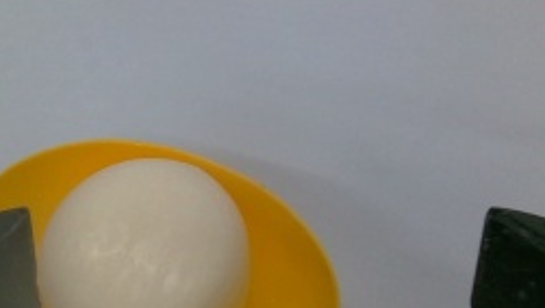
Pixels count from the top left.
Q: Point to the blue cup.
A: not found
Q: Pick the farther one: point <61, 272> or point <279, 59>.
A: point <279, 59>
Q: When you look at this photo, can you tell me which of the two, point <166, 61> or the white egg located at <144, 261>, is positioned farther away from the camera that took it?
A: point <166, 61>
